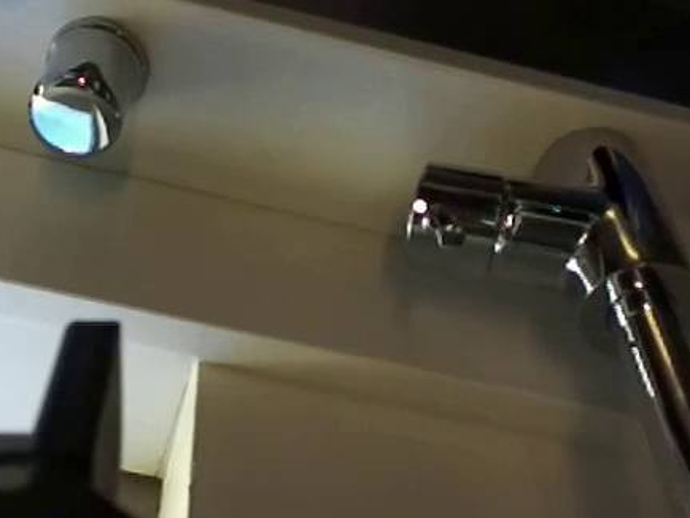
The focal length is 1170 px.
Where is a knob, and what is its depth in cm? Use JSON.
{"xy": [96, 64], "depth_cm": 50.4}
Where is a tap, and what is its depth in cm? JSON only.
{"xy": [568, 235], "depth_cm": 49.6}
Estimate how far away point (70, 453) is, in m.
0.125
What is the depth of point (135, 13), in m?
0.527
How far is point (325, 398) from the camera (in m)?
0.513
